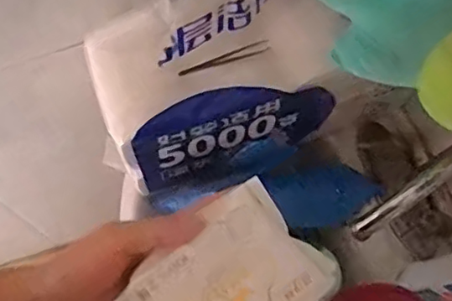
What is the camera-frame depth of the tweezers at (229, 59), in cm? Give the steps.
Edges: (177, 74), (268, 44)
True span parallel to the image plane: about 9.1 cm
Span in the image = sqrt((268 - 177)^2 + (74 - 44)^2) = 96 px
Focal length: about 580 px
Distance = focal length * true span / span in the image = 580 * 9.1 / 96 = 55.0 cm
